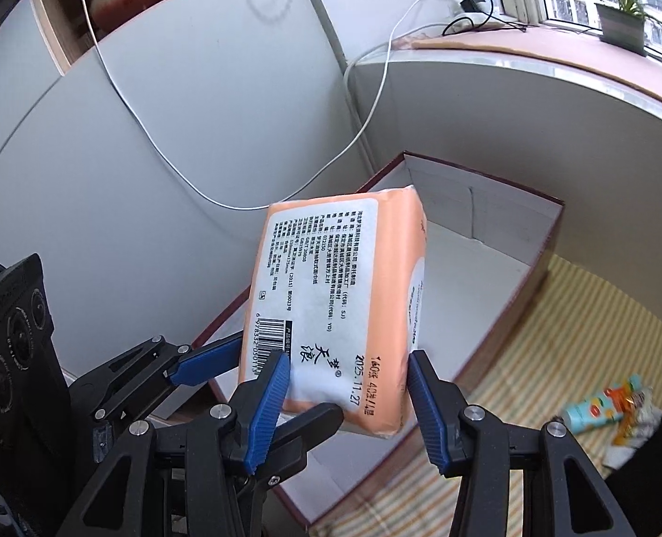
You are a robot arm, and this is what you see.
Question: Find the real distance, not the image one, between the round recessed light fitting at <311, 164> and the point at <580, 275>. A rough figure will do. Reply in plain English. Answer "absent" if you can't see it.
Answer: absent

Question: Depth of the point at <226, 193> from the viewer? A rough figure will do. Reply in plain English.
Answer: Approximately 0.35 metres.

Question: Give a pixel on the box, and its distance along the optical axis in m. Answer "absent" if you can't see it.
Answer: <508, 256>, 0.28 metres

Question: Is a striped cloth visible? Answer yes or no.
Answer: Yes

Question: Can the camera see the pack right now? Answer yes or no.
Answer: Yes

Question: camera to the point at <241, 457> distance pls
A rough figure will do. Reply in plain English.
Answer: 0.06 metres.

